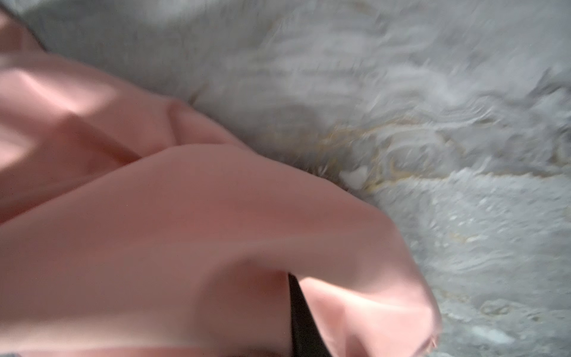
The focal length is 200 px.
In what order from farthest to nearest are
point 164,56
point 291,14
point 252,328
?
point 164,56 > point 291,14 > point 252,328

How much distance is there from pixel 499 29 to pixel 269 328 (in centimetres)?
21.1

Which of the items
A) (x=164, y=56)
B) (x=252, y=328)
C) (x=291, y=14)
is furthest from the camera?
(x=164, y=56)

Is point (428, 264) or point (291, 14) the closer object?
point (291, 14)

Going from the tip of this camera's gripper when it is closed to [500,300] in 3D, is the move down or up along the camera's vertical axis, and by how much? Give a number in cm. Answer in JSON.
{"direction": "down", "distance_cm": 4.9}

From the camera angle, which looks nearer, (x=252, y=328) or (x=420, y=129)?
(x=252, y=328)

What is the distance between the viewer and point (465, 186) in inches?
6.02

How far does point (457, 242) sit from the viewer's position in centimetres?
16.3

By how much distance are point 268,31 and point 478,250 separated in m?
0.233

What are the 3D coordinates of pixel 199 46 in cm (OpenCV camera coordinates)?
(-6.1, -9.6, 16.1)

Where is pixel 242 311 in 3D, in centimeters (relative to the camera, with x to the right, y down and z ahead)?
(-1.4, 5.3, 8.3)

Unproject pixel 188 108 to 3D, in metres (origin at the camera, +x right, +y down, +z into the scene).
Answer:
(-0.075, -0.053, 0.172)

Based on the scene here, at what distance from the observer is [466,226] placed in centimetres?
15.9

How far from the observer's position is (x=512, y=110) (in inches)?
5.43

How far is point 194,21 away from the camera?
0.157 metres

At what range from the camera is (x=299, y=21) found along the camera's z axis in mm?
146

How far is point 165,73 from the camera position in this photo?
17.0 cm

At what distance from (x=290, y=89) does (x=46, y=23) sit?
0.224 meters

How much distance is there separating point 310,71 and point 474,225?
17.3 centimetres

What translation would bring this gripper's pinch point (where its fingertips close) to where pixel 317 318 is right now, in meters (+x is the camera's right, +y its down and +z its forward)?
(0.029, 0.038, 0.035)

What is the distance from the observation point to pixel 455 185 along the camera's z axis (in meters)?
0.154

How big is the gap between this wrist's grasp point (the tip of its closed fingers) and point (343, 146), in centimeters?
11.2

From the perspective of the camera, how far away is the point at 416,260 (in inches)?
6.75

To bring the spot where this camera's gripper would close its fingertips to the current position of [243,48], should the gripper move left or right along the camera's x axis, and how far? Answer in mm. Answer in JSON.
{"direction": "left", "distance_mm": 24}

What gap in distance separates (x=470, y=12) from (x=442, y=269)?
0.179 meters

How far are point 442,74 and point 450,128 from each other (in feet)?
0.120
